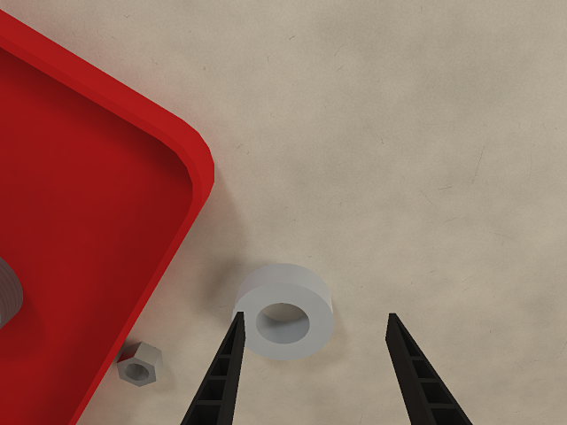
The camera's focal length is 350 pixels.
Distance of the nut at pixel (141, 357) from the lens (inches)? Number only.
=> 9.2
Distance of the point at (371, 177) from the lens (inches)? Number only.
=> 7.2
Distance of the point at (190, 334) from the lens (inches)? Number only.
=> 9.4
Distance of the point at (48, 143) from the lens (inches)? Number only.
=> 7.0
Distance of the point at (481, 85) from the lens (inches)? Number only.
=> 6.3
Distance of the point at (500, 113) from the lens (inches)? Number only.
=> 6.5
